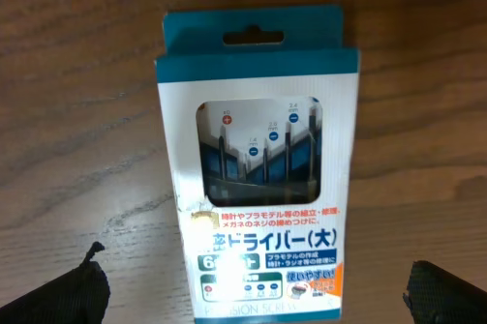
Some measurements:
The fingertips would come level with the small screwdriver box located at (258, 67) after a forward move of 5.0 centimetres.
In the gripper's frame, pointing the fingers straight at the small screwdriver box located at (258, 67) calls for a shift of 0.1 centimetres to the right and 5.8 centimetres up.
